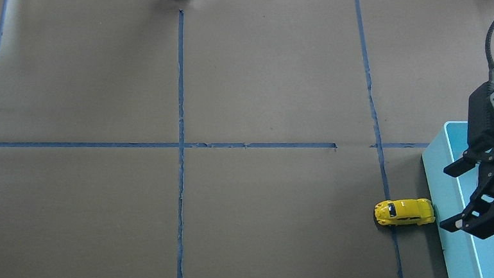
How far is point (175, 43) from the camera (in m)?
0.986
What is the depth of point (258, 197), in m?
0.859
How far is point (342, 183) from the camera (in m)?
0.874
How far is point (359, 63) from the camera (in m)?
0.971
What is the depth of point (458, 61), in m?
0.978
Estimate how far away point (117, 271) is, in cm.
80.8
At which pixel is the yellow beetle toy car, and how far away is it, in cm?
(394, 212), 81.1 cm
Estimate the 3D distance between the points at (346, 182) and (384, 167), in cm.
8.5
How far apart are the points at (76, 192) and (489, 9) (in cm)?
101.0
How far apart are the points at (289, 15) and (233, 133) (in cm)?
33.3
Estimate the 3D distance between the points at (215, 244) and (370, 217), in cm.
29.8
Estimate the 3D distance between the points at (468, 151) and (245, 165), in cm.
38.7
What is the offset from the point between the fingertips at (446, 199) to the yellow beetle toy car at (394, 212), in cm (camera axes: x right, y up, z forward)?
0.8, -2.3, 18.0
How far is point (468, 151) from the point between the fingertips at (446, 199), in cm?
7.1
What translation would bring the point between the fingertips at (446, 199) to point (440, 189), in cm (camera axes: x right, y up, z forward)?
9.7, 1.7, 19.1
